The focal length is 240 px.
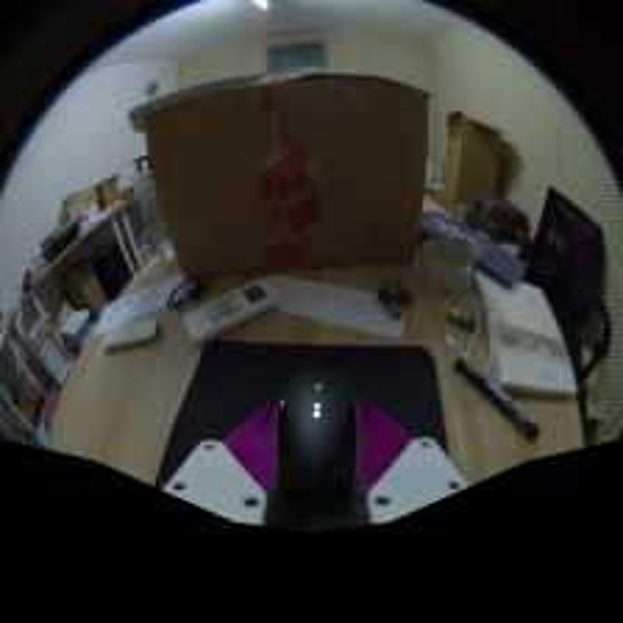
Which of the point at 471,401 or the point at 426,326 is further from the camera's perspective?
the point at 426,326

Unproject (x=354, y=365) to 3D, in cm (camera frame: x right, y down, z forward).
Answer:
(4.3, 5.6, 24.2)

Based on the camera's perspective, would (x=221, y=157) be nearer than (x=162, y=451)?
No

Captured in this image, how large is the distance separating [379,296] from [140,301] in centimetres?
40.6

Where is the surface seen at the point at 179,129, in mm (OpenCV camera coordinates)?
(-178, -244, 216)

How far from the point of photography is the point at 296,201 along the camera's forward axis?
1.023 feet

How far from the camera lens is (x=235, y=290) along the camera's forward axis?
0.36 m

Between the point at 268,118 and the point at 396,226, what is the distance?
248mm

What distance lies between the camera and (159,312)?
335 millimetres

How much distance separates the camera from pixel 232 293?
0.33 meters

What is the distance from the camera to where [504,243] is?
115.0 centimetres

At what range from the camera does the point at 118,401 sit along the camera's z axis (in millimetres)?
211

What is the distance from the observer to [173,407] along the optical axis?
214 mm

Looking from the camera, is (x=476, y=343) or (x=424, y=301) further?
(x=424, y=301)

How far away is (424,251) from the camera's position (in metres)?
0.34

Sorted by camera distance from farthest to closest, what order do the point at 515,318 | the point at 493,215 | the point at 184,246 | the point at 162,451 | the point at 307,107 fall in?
1. the point at 493,215
2. the point at 184,246
3. the point at 515,318
4. the point at 307,107
5. the point at 162,451

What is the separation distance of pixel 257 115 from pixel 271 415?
321 millimetres

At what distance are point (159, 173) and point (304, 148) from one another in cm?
21.0

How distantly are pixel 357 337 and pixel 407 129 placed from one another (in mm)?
295

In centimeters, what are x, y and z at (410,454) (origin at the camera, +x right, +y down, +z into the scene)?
(4.2, 6.2, 8.5)

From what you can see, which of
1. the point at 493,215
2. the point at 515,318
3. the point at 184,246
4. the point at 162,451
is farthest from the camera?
the point at 493,215

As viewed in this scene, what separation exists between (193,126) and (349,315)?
0.33 m

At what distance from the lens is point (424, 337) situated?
0.898ft
